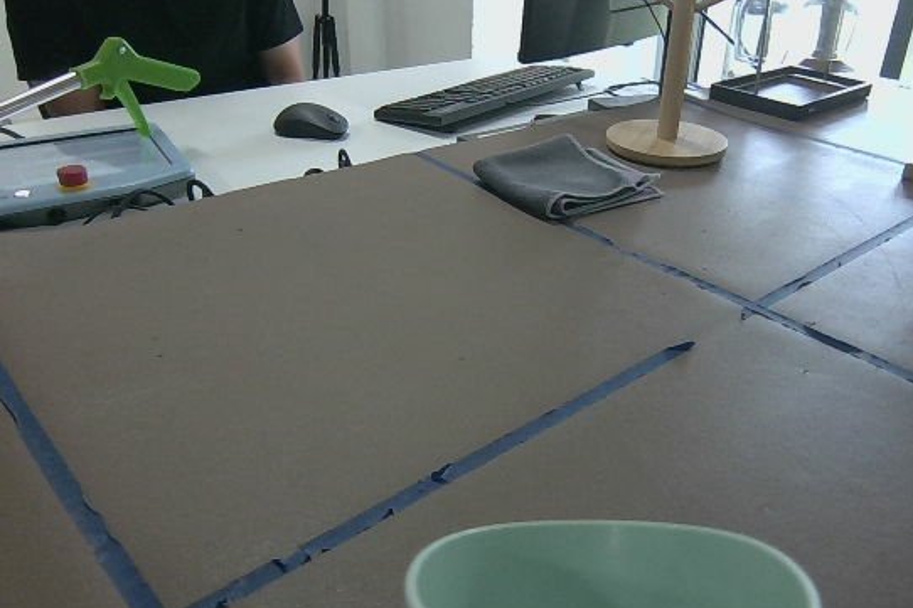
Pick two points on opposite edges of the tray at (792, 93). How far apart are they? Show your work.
Real span ≈ 16.6 cm
Edges: (727, 79), (853, 104)
Apparent span = √((853 - 727)² + (104 - 79)²) = 128 px
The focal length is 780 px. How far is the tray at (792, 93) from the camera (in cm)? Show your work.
Distance from the camera = focal length · real span / apparent span = 780 · 16.6 / 128 = 101.2 cm
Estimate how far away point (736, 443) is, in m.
0.401
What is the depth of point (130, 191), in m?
0.838
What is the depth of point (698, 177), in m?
0.758
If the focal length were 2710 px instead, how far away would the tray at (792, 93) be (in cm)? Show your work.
Distance from the camera = focal length · real span / apparent span = 2710 · 16.6 / 128 = 351.5 cm
